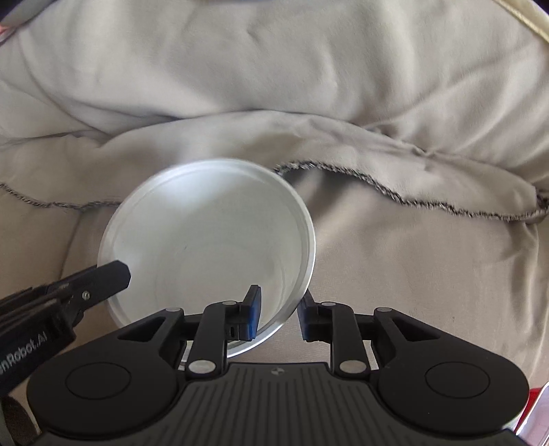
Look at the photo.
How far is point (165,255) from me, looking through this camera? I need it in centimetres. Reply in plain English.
About 16.2 centimeters.
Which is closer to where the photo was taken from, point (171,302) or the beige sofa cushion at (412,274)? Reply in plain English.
Point (171,302) is nearer the lens.
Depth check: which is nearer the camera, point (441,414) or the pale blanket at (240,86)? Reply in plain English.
Should be point (441,414).
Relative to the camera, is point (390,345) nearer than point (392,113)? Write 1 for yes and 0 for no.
1
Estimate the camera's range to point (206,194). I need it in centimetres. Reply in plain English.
15.8 centimeters, roughly.
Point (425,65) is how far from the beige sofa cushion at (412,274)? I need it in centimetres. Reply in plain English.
Estimated: 22.5 centimeters.
